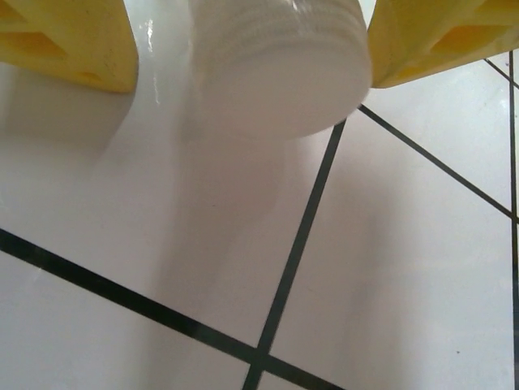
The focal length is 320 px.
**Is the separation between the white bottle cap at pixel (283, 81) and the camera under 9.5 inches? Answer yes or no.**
Yes.

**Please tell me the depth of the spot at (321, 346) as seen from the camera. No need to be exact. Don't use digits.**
Four inches.

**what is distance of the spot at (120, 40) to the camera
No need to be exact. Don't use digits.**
Three inches.

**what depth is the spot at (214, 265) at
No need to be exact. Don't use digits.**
Three inches.

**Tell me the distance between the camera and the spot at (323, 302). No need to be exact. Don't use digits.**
Four inches.

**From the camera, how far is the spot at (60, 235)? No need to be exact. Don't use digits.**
Three inches.

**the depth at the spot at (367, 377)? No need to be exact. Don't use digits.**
Four inches.

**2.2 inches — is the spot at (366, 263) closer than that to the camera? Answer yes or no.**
No.

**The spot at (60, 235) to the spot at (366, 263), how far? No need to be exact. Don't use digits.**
Three inches.

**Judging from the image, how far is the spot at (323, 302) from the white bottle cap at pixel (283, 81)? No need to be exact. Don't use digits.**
Three inches.

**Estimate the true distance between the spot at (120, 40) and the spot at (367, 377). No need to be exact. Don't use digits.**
Five inches.

